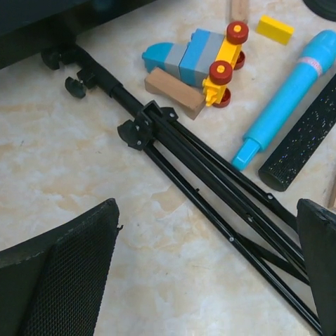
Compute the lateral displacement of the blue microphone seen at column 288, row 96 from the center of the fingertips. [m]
0.099 meters right

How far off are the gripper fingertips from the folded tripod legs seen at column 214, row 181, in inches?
approximately 6.6 inches

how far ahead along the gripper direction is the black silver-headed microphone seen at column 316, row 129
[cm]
approximately 19.0 centimeters

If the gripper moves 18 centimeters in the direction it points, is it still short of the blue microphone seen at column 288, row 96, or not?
yes

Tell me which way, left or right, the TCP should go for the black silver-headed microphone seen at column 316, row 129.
right

